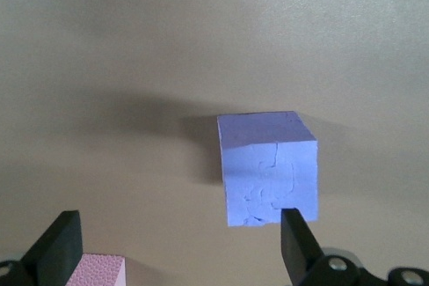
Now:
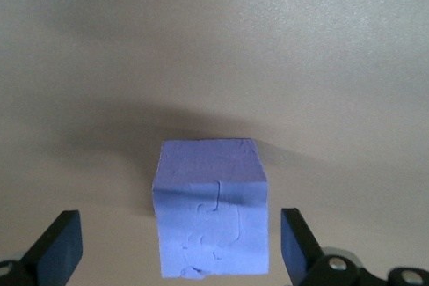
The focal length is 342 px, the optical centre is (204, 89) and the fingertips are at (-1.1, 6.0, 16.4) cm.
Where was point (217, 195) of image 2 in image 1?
[275, 153]
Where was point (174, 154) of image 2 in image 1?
[231, 124]
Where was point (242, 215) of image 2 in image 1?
[295, 169]
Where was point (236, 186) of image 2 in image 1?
[290, 145]
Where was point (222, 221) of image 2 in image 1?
[279, 175]
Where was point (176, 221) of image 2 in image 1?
[240, 177]
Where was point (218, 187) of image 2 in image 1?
[276, 147]
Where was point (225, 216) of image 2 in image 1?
[281, 171]
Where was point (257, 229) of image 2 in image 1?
[308, 181]
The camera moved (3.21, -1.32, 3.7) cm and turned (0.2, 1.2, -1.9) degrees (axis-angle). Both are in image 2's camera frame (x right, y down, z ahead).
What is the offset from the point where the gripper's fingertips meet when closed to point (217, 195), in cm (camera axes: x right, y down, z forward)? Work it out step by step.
Same point in image 1: (275, 153)
Lens distortion: small
With the camera's turn undone = (275, 153) rotated by (-0.2, -1.2, 1.9) degrees = (265, 156)
Parallax in x = 265 − 217 = 48 px
Pixels from centre = 265 − 204 = 61 px
Depth = (focal length × move right − pixels from centre × move ahead) ÷ parallax = (342 × 3.21 − 61 × 3.7) ÷ 48 = (1097.82 − 225.7) ÷ 48 = 872.12 ÷ 48 = 18.2 cm
Right of the camera = (x − centre x) × depth ÷ focal length = (217 − 204) × 18.2 ÷ 342 = 0.7 cm
Down from the camera = (y − centre y) × depth ÷ focal length = (195 − 89) × 18.2 ÷ 342 = 5.6 cm
Offset = (right, down, depth) − fingertips = (0.7, 5.6, 18.2) − (-1.1, 6.0, 16.4) = (1.8, -0.4, 1.8) cm
Between the fingers? no
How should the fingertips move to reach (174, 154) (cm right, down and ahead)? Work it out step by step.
Same point in image 1: (231, 124)
Lens distortion: small
With the camera's turn undone = (231, 124) rotated by (-0.2, -1.2, 1.9) degrees = (223, 126)
Parallax in x = 223 − 174 = 49 px
Pixels from centre = 223 − 204 = 19 px
Depth = (focal length × move right − pixels from centre × move ahead) ÷ parallax = (342 × 3.21 − 19 × 3.7) ÷ 49 = (1097.82 − 70.3) ÷ 49 = 1027.52 ÷ 49 = 21.0 cm
Right of the camera = (x − centre x) × depth ÷ focal length = (174 − 204) × 21.0 ÷ 342 = -1.8 cm
Down from the camera = (y − centre y) × depth ÷ focal length = (154 − 89) × 21.0 ÷ 342 = 4.0 cm
Offset = (right, down, depth) − fingertips = (-1.8, 4.0, 21.0) − (-1.1, 6.0, 16.4) = (-0.7, -2.0, 4.6) cm
Between the fingers? no
